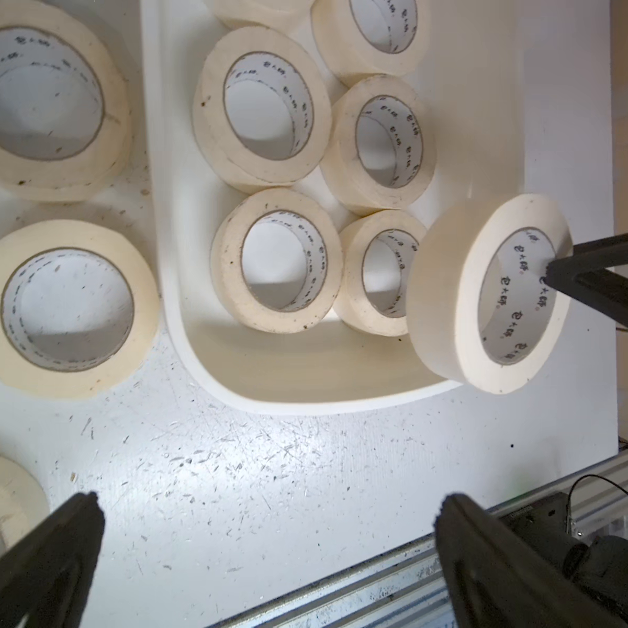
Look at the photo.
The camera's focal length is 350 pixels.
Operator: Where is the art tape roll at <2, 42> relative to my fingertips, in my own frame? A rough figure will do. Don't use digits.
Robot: Seventeen centimetres to the left / thirteen centimetres up / twenty-two centimetres forward.
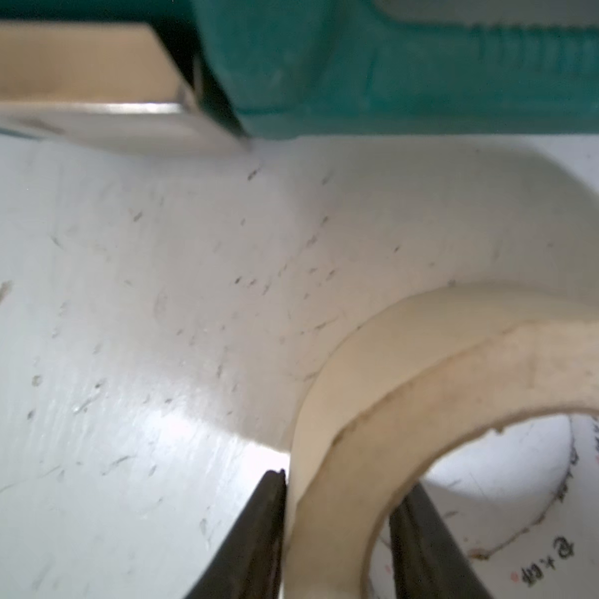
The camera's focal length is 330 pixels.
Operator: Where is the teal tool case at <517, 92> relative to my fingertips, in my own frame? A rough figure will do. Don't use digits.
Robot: Three centimetres to the right / nine centimetres up / zero centimetres forward.
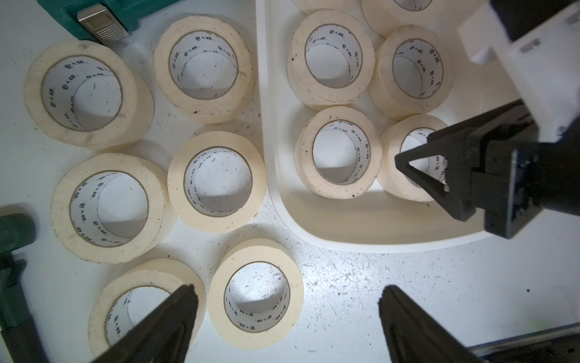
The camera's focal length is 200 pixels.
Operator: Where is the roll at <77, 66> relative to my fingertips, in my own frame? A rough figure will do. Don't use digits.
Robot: Twenty-five centimetres to the left / nine centimetres up / twenty-one centimetres forward.
